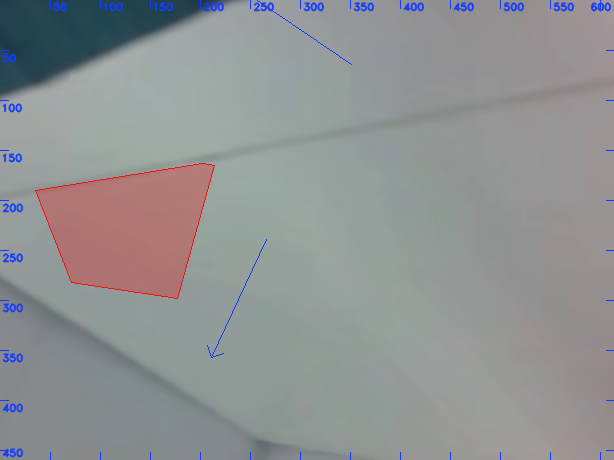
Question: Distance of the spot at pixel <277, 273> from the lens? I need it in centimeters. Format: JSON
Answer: {"answer_cm": 60.3}

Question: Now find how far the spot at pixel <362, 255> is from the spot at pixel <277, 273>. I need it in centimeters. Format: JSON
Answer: {"answer_cm": 9.5}

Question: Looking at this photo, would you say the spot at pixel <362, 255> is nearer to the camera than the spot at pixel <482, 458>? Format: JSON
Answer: {"answer": true}

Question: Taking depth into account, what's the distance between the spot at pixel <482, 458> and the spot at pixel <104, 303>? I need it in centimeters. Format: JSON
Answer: {"answer_cm": 43.6}

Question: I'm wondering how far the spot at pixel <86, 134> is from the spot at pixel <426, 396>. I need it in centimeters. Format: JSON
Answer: {"answer_cm": 40.3}

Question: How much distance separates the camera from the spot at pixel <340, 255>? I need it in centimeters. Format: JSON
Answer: {"answer_cm": 54.2}

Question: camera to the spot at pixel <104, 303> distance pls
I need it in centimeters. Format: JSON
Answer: {"answer_cm": 81.4}

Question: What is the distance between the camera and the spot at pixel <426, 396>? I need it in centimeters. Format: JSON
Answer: {"answer_cm": 73.2}

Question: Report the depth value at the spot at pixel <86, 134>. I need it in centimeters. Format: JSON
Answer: {"answer_cm": 51.4}

